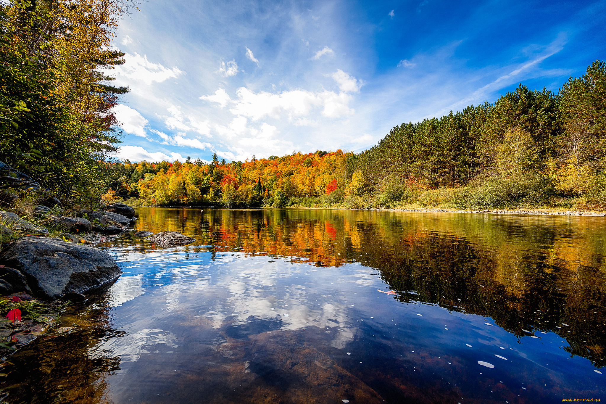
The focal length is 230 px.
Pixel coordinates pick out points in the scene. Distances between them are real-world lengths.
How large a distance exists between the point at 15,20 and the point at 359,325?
598 inches

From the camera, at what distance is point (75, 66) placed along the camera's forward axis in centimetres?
1301

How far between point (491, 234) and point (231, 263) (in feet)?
55.9

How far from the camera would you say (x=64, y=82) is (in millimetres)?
11430

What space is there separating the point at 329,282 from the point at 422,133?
62.7 metres

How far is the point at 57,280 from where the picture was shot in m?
5.41

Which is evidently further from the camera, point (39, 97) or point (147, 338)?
point (39, 97)

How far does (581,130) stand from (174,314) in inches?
2319

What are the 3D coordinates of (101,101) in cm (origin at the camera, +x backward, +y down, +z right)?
(-1678, -745, -1497)

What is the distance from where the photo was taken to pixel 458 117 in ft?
188

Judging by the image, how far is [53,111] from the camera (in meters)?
7.28

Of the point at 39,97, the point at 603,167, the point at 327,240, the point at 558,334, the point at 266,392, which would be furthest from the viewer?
the point at 603,167

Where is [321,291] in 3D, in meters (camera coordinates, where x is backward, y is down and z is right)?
(-6.48, 2.56, 0.54)

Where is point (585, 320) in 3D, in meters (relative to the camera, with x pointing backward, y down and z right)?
(-4.60, 2.41, 5.75)

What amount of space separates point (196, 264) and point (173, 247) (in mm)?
4272

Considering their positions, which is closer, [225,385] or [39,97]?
[225,385]

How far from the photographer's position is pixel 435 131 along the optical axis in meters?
57.1

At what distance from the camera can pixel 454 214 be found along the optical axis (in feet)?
129

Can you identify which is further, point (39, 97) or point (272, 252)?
point (272, 252)

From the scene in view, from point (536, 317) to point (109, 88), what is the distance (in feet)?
124

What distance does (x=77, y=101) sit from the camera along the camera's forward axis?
570 inches

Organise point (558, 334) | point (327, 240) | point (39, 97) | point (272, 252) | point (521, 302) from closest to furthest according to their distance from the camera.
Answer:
point (558, 334), point (521, 302), point (39, 97), point (272, 252), point (327, 240)

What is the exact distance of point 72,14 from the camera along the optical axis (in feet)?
41.9
